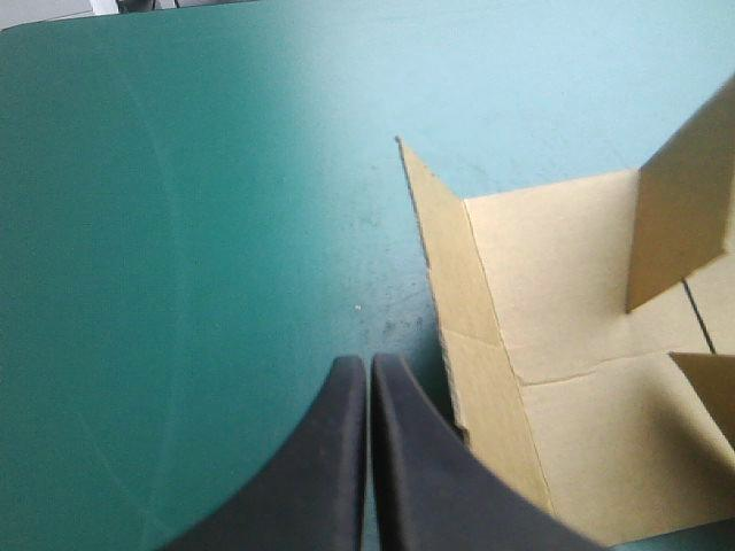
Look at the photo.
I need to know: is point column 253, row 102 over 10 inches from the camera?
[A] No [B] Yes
[B] Yes
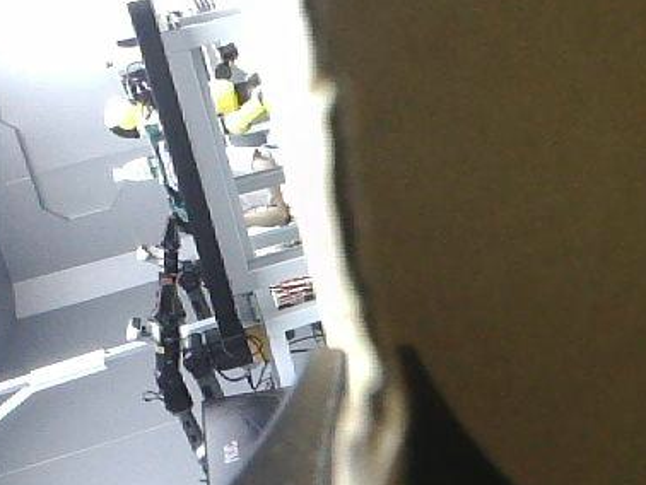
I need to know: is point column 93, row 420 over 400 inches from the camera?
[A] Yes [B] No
[B] No
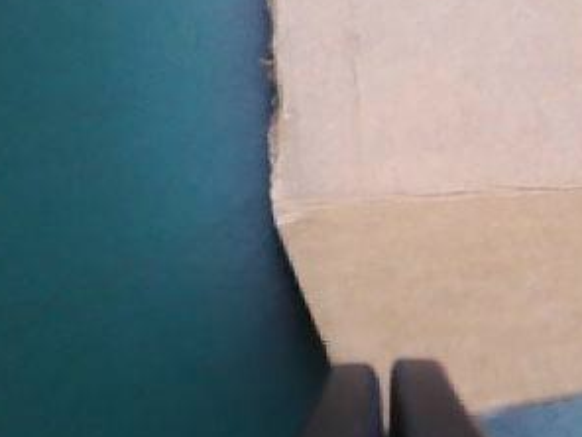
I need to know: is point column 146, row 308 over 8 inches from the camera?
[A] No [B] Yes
[B] Yes
